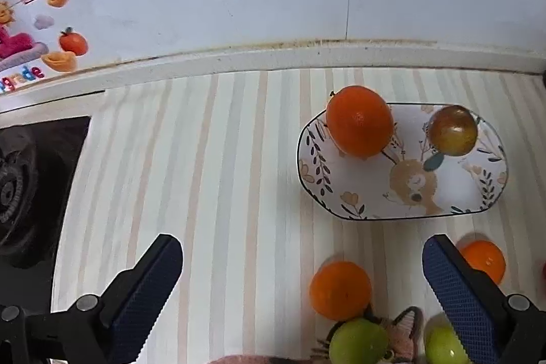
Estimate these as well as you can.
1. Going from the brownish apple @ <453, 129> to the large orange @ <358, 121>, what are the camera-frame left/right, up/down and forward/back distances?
left: 119 mm, up: 6 mm, back: 6 mm
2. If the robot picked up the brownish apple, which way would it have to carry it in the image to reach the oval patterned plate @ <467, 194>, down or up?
down
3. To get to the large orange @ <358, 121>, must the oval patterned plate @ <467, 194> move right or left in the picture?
left
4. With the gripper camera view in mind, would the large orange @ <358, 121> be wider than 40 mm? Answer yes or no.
yes
